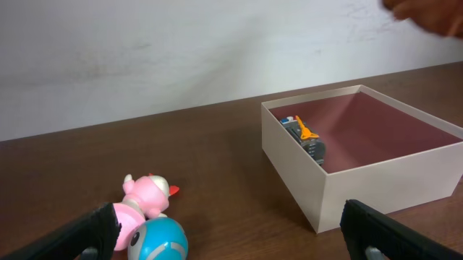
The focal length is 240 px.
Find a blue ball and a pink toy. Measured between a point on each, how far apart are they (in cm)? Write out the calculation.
Blue ball: at (158, 242), depth ~ 22.0 cm
Pink toy: at (148, 191), depth ~ 30.3 cm
Offset across the image ~ 4.6 cm
Depth offset = 30.3 - 22.0 = 8.3 cm
Total distance = sqrt(offset across the image**2 + depth offset**2) = sqrt(4.6**2 + 8.3**2) = 9.5 cm
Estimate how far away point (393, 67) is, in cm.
72.3
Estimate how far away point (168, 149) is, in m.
0.464
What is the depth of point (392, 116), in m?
0.352
